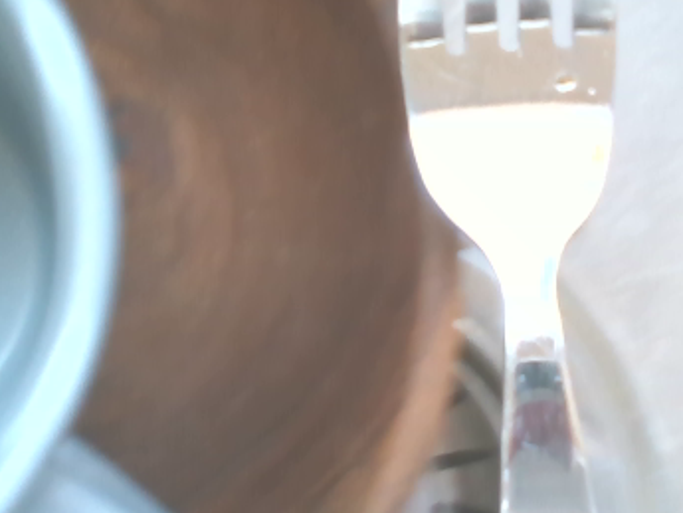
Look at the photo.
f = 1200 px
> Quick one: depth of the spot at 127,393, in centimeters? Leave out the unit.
18.7
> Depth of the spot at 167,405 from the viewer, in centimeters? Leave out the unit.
18.7
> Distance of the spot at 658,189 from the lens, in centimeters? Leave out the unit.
20.6
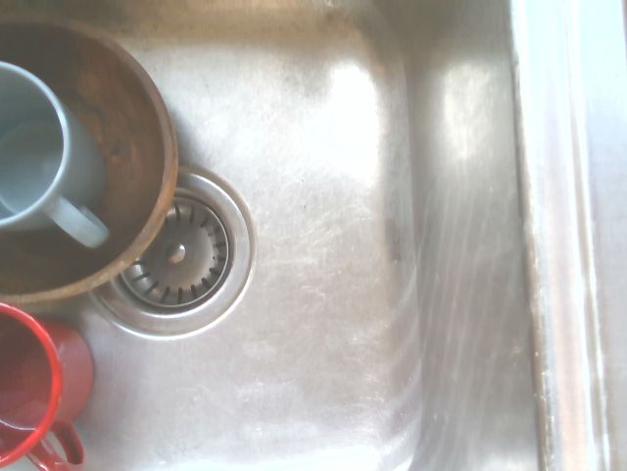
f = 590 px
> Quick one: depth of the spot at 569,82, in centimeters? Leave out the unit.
22.7
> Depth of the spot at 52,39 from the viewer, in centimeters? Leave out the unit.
36.1
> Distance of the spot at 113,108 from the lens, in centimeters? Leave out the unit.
38.7
